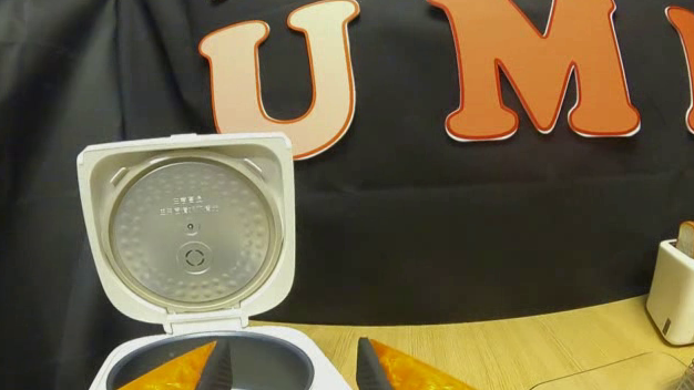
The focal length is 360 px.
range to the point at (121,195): 0.331 m
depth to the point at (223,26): 0.632 m
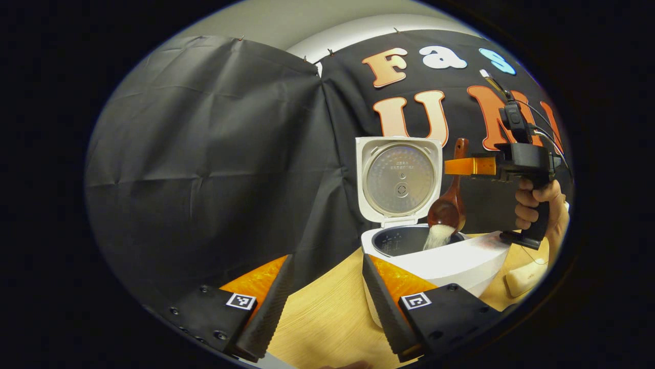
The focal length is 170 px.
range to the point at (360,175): 0.402 m
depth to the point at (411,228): 0.393 m
